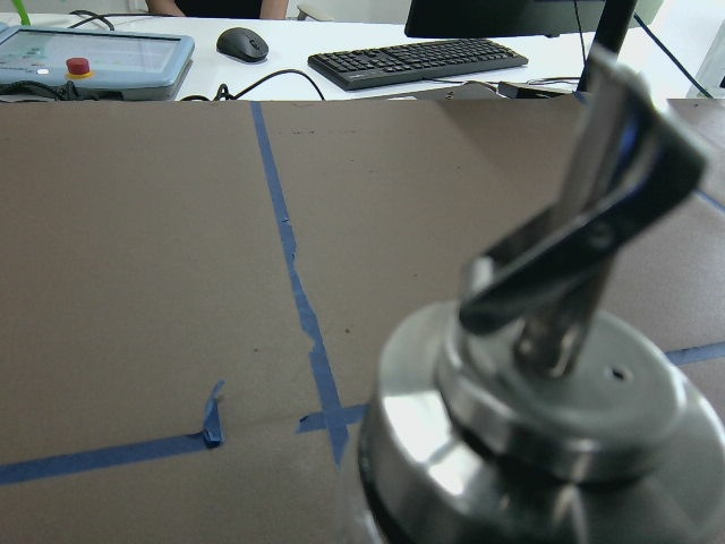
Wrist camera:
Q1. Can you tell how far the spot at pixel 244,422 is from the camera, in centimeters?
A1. 26.0

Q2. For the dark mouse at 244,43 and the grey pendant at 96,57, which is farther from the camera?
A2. dark mouse

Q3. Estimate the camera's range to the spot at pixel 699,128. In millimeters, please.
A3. 633

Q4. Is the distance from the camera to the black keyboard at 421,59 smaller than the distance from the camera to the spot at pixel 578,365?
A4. no

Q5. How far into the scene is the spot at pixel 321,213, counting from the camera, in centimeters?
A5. 40.9

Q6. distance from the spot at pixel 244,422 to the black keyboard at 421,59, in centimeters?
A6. 88.2

